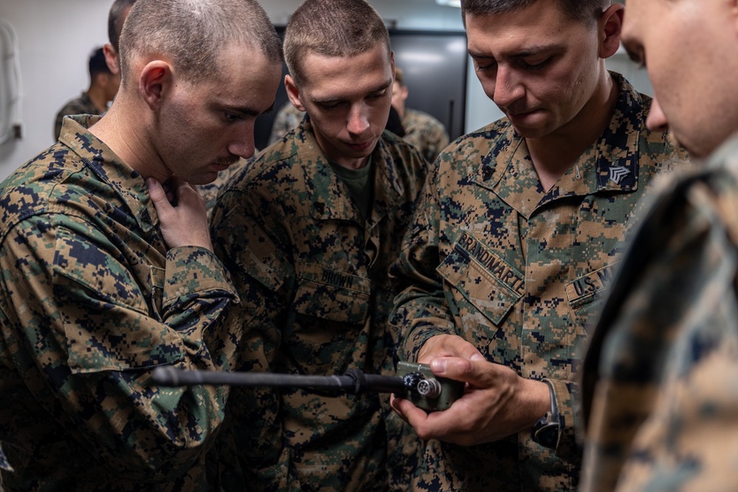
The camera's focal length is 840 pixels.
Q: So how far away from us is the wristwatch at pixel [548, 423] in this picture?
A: The depth is 1.091 m.
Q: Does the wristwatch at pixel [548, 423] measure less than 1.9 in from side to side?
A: Yes
